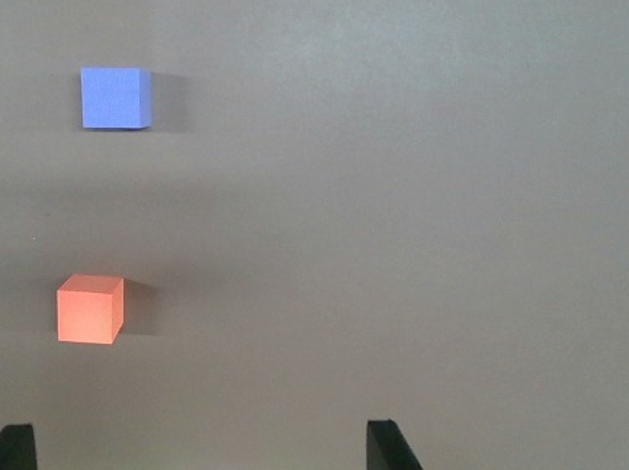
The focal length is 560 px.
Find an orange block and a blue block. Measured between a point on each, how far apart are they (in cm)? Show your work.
Orange block: pixel (87, 298), depth ≈ 62.0 cm
Blue block: pixel (114, 93), depth ≈ 56.7 cm
Difference across the image ≈ 21.7 cm
Depth difference = 62.0 − 56.7 = 5.3 cm
Straight-line distance = √(difference across the image² + depth difference²) = √(21.7² + 5.3²) = 22.3 cm
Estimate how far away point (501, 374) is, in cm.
67.7
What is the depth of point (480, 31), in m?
0.589
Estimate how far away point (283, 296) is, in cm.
66.7
